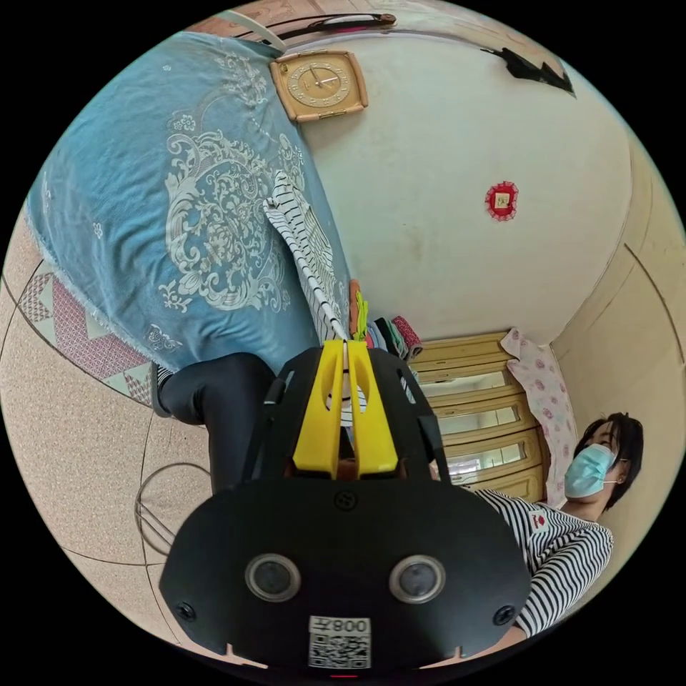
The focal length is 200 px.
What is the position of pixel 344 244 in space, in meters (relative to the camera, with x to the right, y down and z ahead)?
(-0.004, -0.808, 1.416)

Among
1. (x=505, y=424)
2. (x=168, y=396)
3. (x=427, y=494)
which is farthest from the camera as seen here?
(x=505, y=424)

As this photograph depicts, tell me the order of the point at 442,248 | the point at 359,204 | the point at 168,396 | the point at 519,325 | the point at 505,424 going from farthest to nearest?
1. the point at 519,325
2. the point at 505,424
3. the point at 442,248
4. the point at 359,204
5. the point at 168,396

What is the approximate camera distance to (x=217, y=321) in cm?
32.9

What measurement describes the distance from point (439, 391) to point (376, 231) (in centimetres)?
187.0

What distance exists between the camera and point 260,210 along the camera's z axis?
43.7cm

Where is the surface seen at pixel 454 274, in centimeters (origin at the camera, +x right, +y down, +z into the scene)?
(99.7, -68.9, 160.0)

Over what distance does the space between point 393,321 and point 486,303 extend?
1.093 meters

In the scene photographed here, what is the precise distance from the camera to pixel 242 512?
41 millimetres

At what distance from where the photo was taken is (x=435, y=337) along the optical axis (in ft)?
8.170

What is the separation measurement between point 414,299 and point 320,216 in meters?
1.294

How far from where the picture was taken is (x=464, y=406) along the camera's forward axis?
6.573 feet

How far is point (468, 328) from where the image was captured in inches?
89.56

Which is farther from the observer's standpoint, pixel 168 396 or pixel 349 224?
pixel 349 224

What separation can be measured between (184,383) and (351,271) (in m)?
1.535

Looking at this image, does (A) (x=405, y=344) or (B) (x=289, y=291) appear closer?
(B) (x=289, y=291)

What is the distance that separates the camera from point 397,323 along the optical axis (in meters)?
2.075

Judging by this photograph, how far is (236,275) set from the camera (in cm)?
34.7

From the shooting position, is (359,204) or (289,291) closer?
(289,291)

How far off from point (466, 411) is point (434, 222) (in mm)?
1951

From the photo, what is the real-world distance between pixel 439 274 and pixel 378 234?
0.694 metres

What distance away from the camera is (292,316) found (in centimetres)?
52.0

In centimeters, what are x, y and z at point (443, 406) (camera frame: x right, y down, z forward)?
(112.4, 65.0, 207.7)
